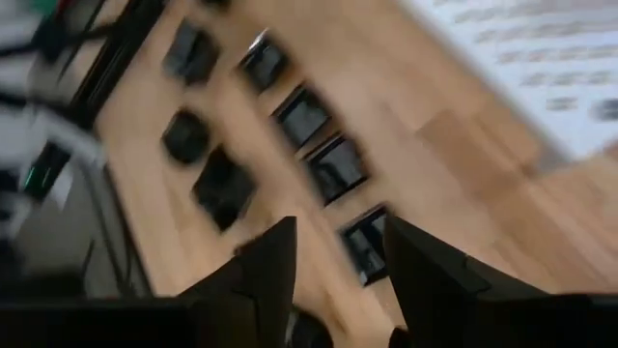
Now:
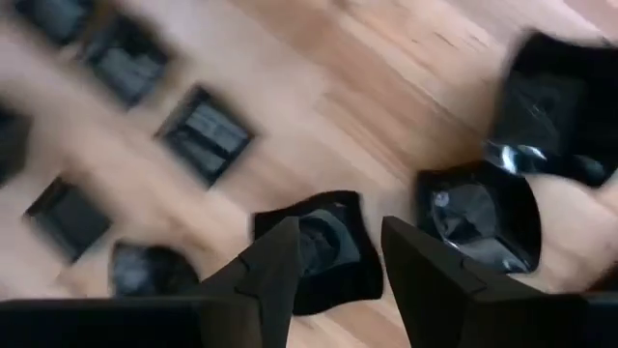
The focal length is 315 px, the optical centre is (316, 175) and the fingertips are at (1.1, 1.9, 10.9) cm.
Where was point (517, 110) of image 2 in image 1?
out of view
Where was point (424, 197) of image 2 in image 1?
out of view
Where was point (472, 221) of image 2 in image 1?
out of view
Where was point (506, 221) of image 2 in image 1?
out of view
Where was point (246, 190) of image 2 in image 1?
[395, 302]
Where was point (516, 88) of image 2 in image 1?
out of view
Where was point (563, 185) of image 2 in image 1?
out of view
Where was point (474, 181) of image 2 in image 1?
out of view
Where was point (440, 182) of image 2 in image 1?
out of view
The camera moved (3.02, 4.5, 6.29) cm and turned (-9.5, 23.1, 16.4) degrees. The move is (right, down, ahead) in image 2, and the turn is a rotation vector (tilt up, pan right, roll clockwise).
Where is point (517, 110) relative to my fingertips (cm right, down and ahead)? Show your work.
In image 1: out of view, so can't triangulate
Depth by eye ≈ 22.0 cm
Right of the camera ≈ 14.2 cm
Down from the camera ≈ -4.6 cm
Offset = (right, down, depth) - fingertips = (14.2, -4.6, 22.0) - (1.1, 1.9, 10.9) = (13.1, -6.5, 11.1) cm
Is that point where the fingertips would close? no
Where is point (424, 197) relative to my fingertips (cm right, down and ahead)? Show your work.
In image 1: out of view, so can't triangulate
Depth by eye ≈ 22.3 cm
Right of the camera = (x - centre x) · depth / focal length = (424 - 316) · 22.3 / 315 = 7.6 cm
Down from the camera = (y - centre y) · depth / focal length = (197 - 175) · 22.3 / 315 = 1.6 cm
Offset = (right, down, depth) - fingertips = (7.6, 1.6, 22.3) - (1.1, 1.9, 10.9) = (6.5, -0.3, 11.4) cm
Is that point where the fingertips would close? no
